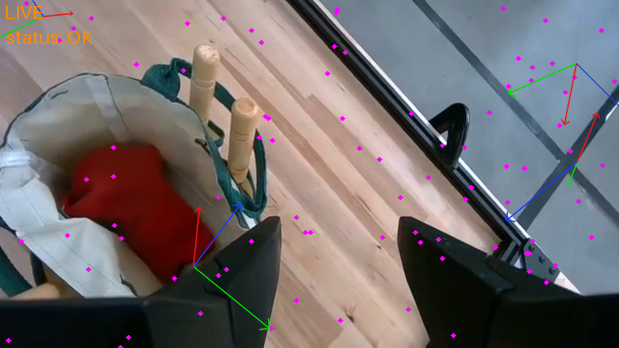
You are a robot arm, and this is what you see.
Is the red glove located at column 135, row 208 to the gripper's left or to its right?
Left.
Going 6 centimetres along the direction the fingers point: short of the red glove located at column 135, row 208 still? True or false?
True.
